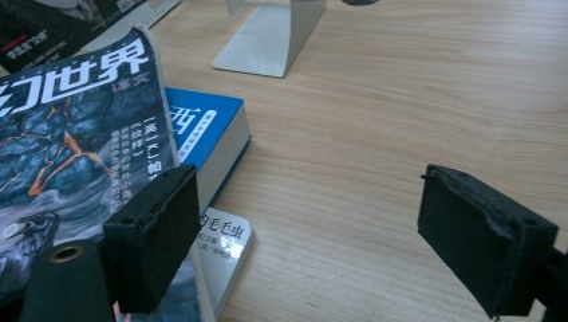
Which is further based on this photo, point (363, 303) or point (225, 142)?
point (225, 142)

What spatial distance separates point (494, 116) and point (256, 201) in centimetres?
18.8

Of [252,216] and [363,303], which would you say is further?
[252,216]

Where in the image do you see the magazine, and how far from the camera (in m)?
(74, 121), 0.194 m

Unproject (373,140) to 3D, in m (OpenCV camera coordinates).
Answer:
(0.067, -0.015, 0.218)

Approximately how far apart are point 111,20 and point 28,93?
0.214 metres

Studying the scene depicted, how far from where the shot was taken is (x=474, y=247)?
7.1 centimetres

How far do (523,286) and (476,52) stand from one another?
0.264m

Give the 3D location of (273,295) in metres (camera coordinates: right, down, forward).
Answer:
(-0.005, 0.076, 0.164)

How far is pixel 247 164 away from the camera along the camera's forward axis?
8.70 inches

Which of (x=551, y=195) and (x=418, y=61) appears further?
(x=418, y=61)

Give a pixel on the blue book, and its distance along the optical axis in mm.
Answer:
[201, 126], 187 mm

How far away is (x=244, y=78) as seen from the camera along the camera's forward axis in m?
0.283

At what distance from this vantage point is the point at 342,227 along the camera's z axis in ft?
0.596

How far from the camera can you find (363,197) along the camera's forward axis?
0.191 metres

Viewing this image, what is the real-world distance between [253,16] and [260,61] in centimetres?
9.4

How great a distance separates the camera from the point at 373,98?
24.3 centimetres

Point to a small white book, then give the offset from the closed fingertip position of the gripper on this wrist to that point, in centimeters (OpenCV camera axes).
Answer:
[224, 238], offset (-4.5, 4.0, 6.4)

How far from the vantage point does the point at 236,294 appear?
167 millimetres

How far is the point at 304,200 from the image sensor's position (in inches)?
7.74
